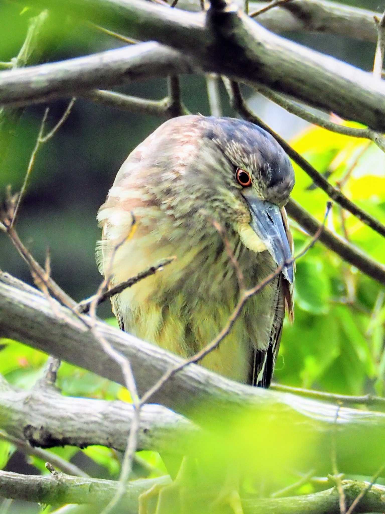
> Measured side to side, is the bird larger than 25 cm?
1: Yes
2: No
2: No
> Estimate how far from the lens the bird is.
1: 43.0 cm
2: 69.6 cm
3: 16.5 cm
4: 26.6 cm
2: 69.6 cm
